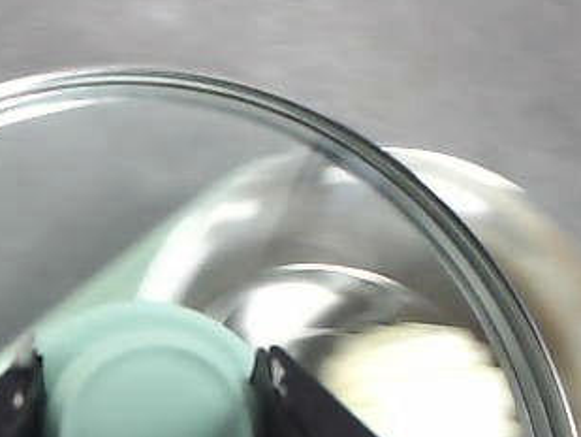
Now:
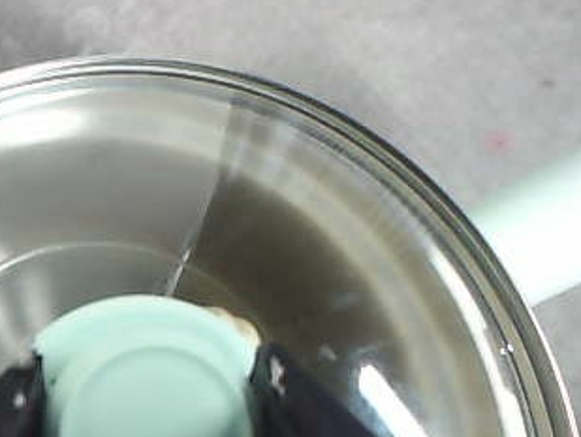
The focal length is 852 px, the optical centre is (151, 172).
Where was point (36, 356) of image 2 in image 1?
on the gripper
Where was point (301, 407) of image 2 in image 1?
on the gripper
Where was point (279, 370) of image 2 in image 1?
on the gripper
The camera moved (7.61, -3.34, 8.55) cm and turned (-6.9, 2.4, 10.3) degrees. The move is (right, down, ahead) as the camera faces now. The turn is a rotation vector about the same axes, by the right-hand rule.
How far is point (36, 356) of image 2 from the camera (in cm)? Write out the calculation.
Same point in image 1: it moves with the camera, so can't triangulate
Depth: about 11.9 cm
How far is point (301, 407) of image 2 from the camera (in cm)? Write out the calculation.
Same point in image 1: it moves with the camera, so can't triangulate
Depth: about 10.0 cm
